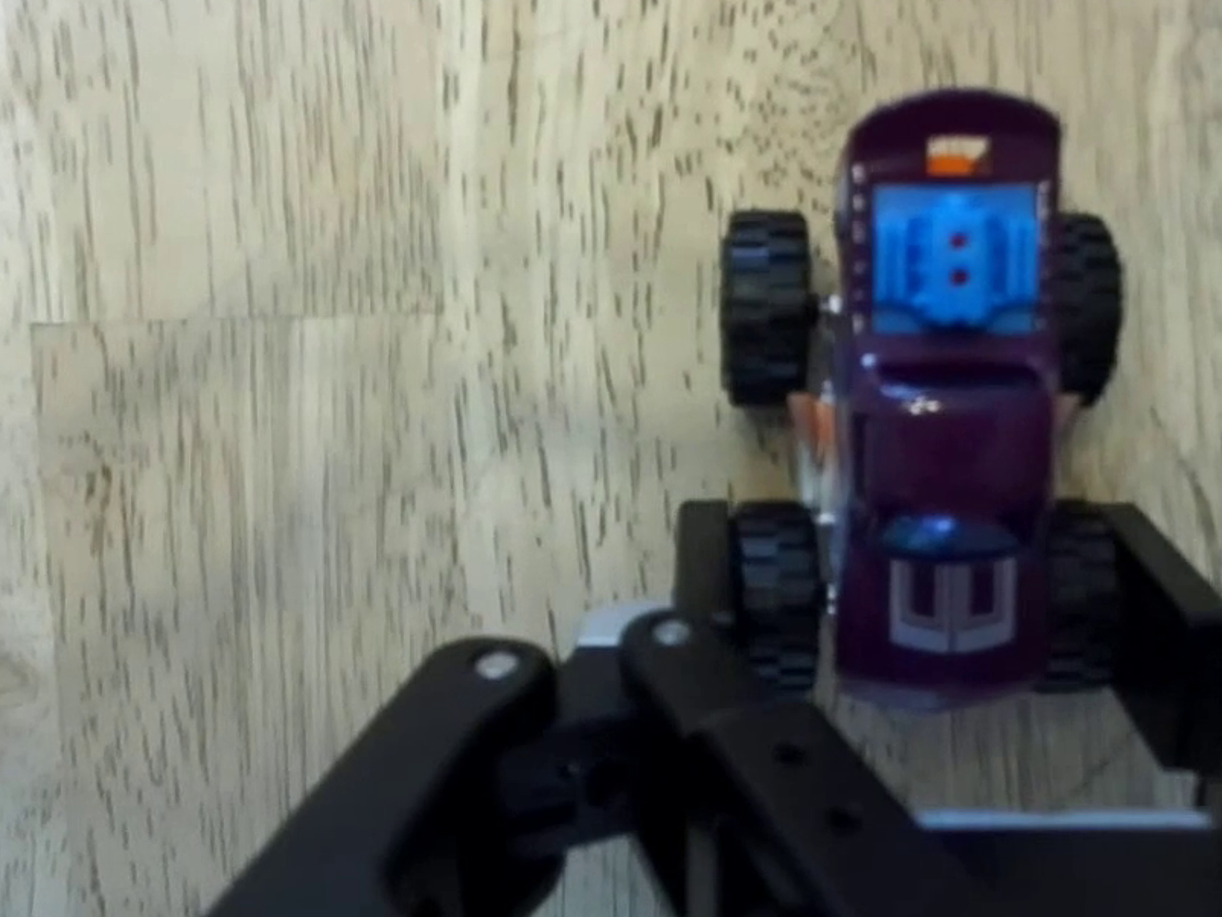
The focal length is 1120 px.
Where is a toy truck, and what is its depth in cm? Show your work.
Location: (927, 369)
Endpoints: (921, 95), (921, 707)
Apparent span = 707 − 95 = 612 px
Real span ≈ 6.9 cm
Distance from the camera = focal length × real span ÷ apparent span = 1120 × 6.9 ÷ 612 = 12.6 cm
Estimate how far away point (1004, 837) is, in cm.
9.5
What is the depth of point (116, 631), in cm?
17.3
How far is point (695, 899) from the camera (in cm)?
10.6
